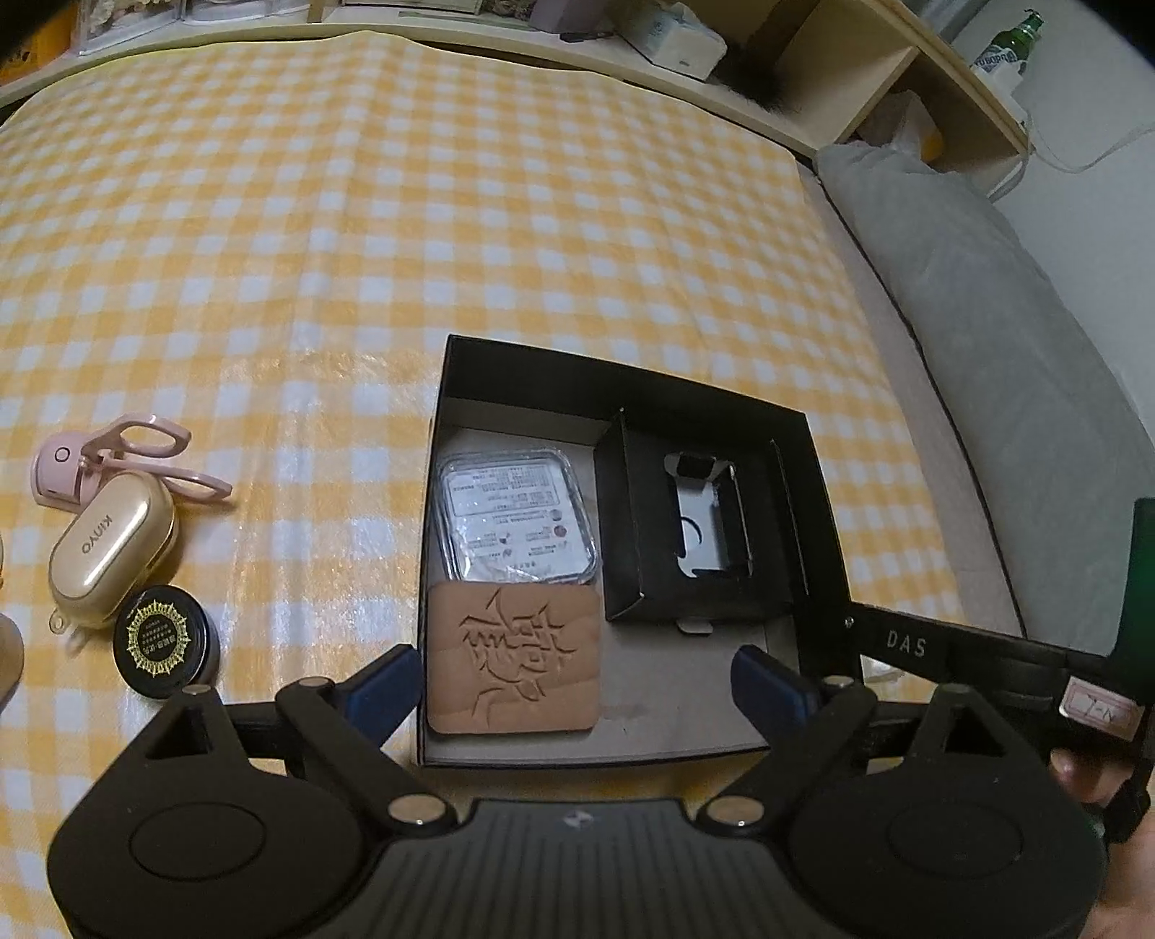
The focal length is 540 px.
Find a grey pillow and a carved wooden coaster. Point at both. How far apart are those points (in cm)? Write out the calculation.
Grey pillow: at (988, 331), depth ≈ 43.3 cm
Carved wooden coaster: at (511, 654), depth ≈ 21.8 cm
Offset across the image ≈ 54.9 cm
Depth offset = 43.3 - 21.8 = 21.5 cm
Total distance = sqrt(offset across the image^2 + depth offset^2) = sqrt(54.9^2 + 21.5^2) = 59.0 cm
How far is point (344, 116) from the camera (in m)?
0.308
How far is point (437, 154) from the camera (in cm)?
33.9
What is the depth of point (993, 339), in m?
0.430
